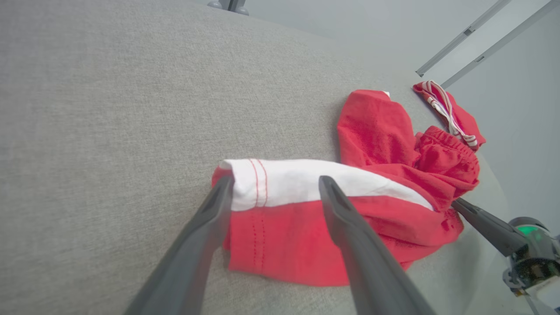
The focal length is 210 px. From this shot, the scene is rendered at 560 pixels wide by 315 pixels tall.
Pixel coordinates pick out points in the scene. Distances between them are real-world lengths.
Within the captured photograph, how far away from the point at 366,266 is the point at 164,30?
247mm

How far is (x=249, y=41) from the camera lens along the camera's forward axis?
0.25 m

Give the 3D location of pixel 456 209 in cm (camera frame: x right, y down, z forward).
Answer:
(21.2, 5.1, 24.9)

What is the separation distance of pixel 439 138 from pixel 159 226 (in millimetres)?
283

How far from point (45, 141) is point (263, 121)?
5.59 inches

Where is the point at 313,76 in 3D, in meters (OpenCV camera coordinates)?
(0.042, -0.115, 0.270)

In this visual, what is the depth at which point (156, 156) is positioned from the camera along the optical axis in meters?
0.14

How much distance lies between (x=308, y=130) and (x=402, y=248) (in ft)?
0.45

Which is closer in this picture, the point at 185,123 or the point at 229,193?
the point at 229,193

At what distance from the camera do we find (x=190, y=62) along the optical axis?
0.19 metres

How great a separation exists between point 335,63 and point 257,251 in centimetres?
30.4

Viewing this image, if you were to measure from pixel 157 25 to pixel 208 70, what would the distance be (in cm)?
7.1

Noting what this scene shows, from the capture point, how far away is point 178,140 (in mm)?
148

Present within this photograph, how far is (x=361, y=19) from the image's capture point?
0.70 m

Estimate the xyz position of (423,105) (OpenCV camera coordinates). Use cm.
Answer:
(29.0, -12.5, 42.4)

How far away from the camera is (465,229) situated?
0.974ft

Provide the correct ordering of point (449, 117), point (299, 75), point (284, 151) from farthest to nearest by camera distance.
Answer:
point (449, 117) → point (299, 75) → point (284, 151)

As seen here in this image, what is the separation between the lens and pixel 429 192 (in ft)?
0.67

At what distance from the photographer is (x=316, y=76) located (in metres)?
0.27

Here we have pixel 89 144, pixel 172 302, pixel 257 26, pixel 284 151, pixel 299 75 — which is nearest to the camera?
pixel 172 302

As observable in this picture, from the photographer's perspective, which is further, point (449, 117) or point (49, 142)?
point (449, 117)

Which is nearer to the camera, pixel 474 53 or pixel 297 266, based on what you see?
pixel 297 266

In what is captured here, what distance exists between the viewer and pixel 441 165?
0.22 meters
